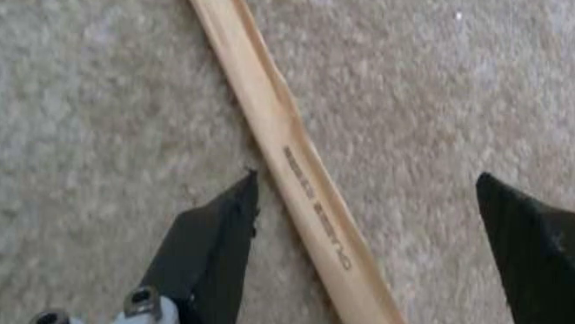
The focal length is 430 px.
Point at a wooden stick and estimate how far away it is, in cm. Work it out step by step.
Pixel: (297, 163)
Opposite edges: (282, 199), (330, 176)
Span in the image = sqrt((330 - 282)**2 + (199 - 176)**2) = 53 px
Actual span ~ 1.8 cm
Depth = focal length * actual span / span in the image = 430 * 1.8 / 53 = 14.6 cm
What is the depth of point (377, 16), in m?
0.211
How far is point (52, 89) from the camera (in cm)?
12.5
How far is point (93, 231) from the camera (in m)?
0.119
